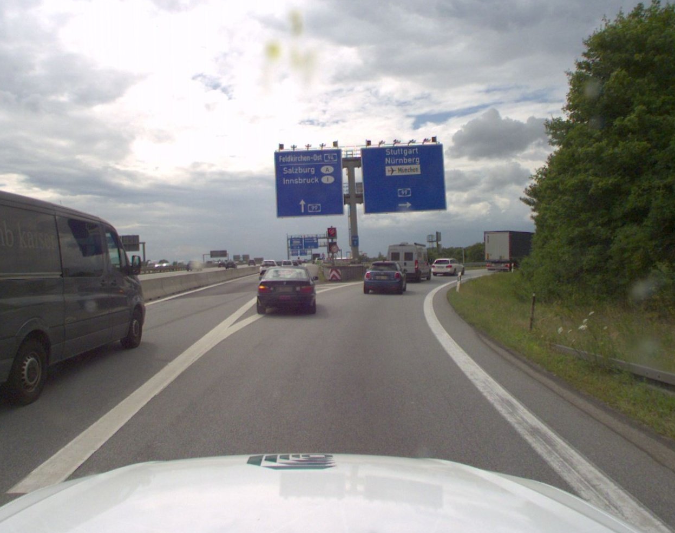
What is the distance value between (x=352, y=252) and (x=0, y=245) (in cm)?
4740

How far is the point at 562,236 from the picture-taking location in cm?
1750

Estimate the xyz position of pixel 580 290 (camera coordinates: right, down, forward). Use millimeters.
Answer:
(7764, 754, 18020)

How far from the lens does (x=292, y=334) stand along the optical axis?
1070 cm

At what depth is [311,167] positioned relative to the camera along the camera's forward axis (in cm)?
4460

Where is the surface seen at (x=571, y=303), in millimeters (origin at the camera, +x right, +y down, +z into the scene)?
(6451, 1003, 15483)

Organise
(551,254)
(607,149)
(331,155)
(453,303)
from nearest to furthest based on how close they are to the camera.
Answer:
(607,149)
(453,303)
(551,254)
(331,155)

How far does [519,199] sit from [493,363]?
1927 cm

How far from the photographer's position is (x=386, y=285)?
23.1 meters

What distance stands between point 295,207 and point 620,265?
104 ft

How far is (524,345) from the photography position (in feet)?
28.8

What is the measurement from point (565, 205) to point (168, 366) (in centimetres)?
1446

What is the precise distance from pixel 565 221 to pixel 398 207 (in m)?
28.0

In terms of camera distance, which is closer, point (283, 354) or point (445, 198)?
point (283, 354)

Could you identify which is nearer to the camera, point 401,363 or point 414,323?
point 401,363

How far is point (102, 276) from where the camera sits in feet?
25.0

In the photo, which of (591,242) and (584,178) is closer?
(584,178)

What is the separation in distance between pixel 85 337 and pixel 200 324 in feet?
18.8

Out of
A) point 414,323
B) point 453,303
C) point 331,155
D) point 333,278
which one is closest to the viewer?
point 414,323

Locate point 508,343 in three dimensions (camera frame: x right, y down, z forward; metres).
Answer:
(2.87, 1.29, 9.38)

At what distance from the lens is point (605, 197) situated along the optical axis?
1704 cm

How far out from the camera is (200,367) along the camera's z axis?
7.42 meters

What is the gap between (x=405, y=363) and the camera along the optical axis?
775 centimetres
